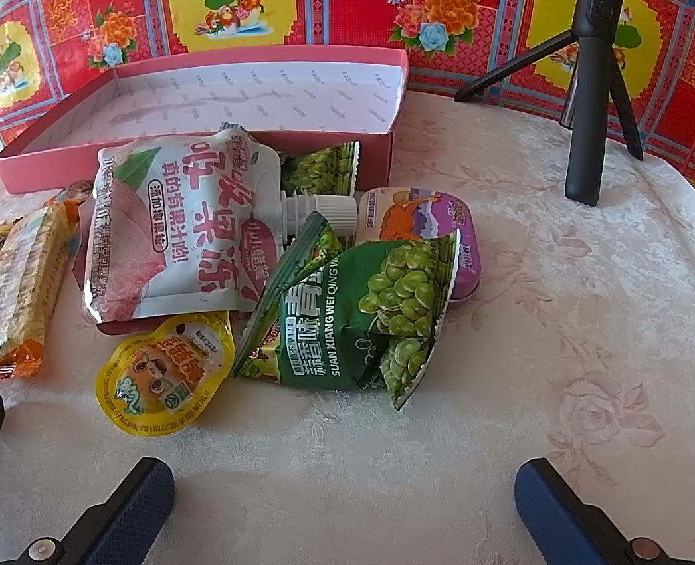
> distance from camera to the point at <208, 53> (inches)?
12.1 in
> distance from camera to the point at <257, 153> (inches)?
5.9 in
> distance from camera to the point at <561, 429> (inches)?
4.5 in
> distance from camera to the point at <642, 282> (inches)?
6.4 in
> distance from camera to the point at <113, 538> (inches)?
2.5 in
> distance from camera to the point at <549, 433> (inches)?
4.5 in
